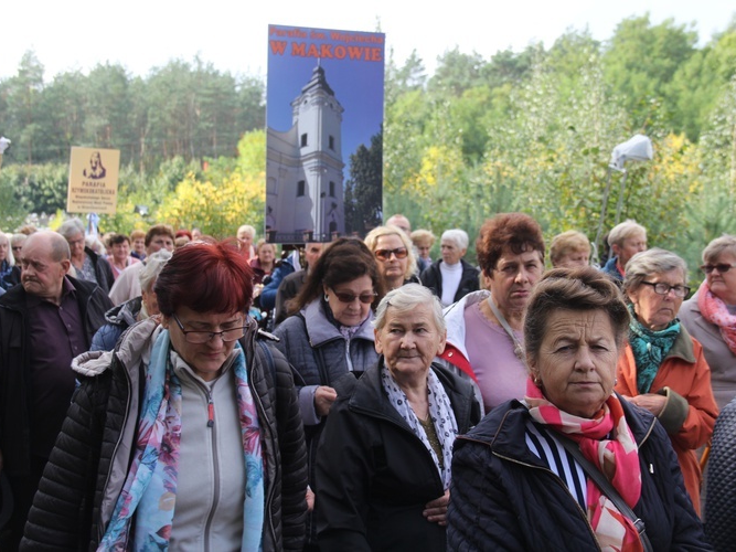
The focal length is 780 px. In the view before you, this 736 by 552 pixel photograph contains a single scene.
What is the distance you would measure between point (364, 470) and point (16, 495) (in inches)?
101

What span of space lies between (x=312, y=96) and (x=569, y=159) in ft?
42.0

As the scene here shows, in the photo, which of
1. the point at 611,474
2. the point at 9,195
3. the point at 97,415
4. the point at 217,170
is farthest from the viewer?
the point at 217,170

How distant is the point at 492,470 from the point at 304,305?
223 centimetres

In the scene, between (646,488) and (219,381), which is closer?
(646,488)

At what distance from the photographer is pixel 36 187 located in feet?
220

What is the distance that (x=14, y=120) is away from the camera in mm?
78510

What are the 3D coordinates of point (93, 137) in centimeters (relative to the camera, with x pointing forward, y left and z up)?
(7949, 2811, 1417)

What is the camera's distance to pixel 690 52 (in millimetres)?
70709

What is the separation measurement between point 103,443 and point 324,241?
416 centimetres

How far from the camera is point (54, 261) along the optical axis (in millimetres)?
4612

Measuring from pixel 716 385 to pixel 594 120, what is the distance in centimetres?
2150

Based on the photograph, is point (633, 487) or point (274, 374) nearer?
point (633, 487)

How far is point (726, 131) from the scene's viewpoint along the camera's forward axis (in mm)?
28190

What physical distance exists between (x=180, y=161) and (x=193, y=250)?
69703 millimetres

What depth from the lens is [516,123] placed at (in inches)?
1414

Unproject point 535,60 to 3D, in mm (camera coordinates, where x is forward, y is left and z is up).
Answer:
(52150, -11226, 14442)

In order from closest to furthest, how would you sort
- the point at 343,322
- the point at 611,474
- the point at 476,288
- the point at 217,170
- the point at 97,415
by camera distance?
the point at 611,474 < the point at 97,415 < the point at 343,322 < the point at 476,288 < the point at 217,170

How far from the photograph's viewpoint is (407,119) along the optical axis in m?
31.9

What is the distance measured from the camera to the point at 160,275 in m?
2.64

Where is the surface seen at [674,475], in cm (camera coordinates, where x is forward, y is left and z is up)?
(226, -89, -58)

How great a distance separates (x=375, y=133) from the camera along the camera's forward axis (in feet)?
22.2

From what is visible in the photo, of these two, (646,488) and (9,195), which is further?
(9,195)
